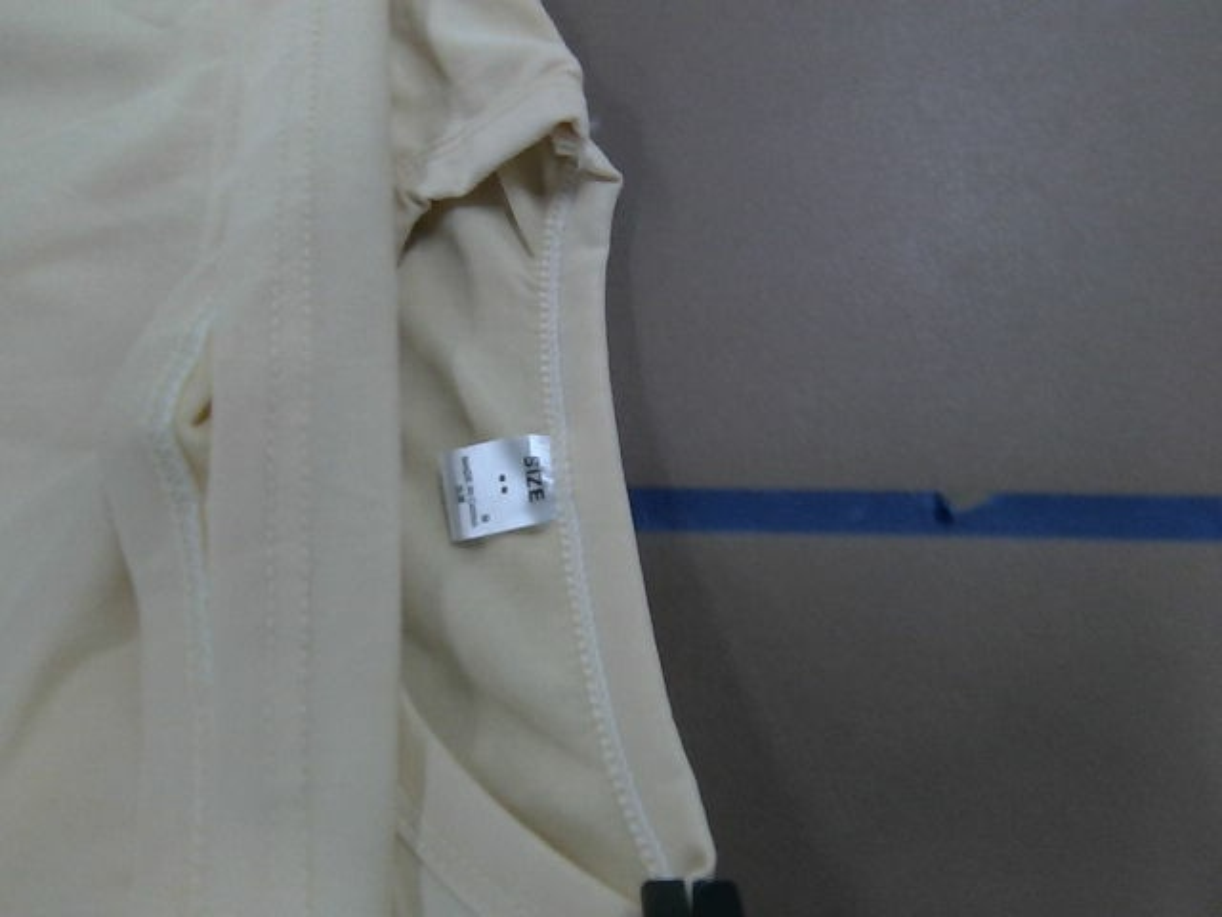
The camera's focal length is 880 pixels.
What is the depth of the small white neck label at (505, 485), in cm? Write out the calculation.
Actual size ≈ 2.4 cm
Edge pixels: (443, 496), (552, 477)
Apparent size = √((552 - 443)² + (496 - 477)²) = 111 px
Depth = focal length · actual size / apparent size = 880 · 2.4 / 111 = 19.0 cm
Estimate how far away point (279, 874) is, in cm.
15.3
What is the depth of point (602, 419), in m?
0.195
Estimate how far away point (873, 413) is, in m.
0.198
